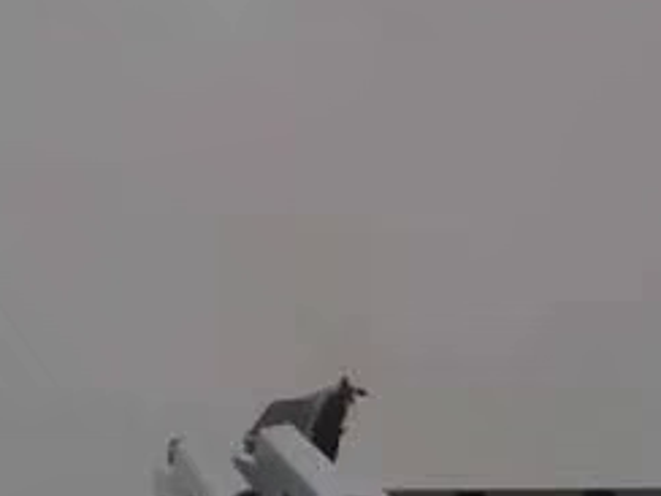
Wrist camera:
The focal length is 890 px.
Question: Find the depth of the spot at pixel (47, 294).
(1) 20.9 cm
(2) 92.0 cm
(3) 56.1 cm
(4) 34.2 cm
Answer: 3

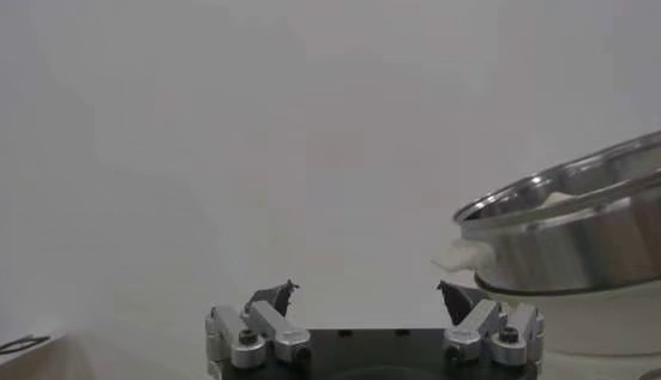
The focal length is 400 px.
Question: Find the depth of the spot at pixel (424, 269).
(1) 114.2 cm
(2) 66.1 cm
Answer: 2

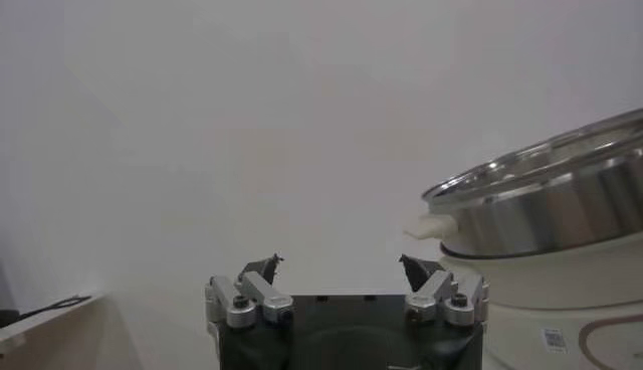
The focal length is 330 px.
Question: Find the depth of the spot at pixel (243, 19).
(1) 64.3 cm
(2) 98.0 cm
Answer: 1

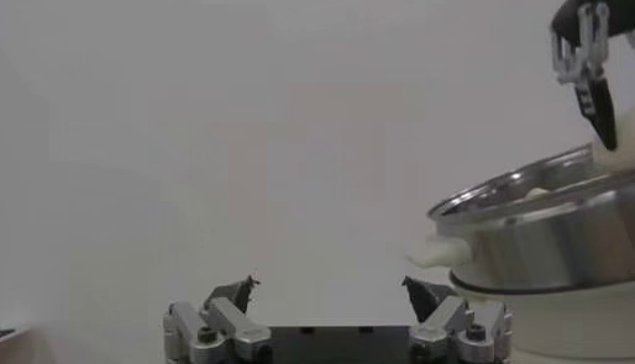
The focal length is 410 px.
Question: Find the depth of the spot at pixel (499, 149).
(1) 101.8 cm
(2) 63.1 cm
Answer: 2

